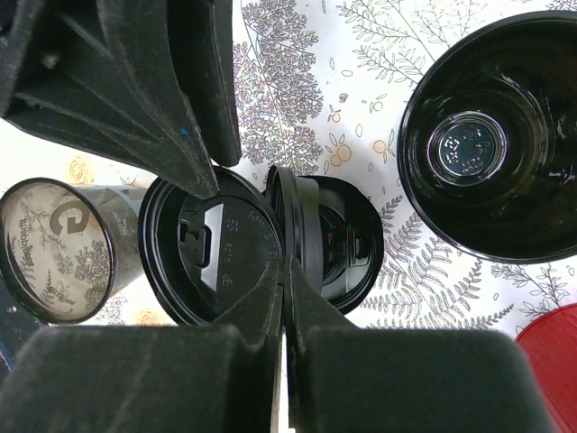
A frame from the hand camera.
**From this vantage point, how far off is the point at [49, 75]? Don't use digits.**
eleven centimetres

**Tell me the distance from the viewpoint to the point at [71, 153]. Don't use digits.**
thirty centimetres

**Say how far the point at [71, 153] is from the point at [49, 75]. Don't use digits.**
twenty-three centimetres

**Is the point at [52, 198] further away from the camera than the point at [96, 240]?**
no

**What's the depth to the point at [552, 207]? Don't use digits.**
sixteen centimetres

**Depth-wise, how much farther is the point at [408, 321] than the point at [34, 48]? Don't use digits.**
sixteen centimetres

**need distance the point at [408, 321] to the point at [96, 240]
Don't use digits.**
twenty-seven centimetres

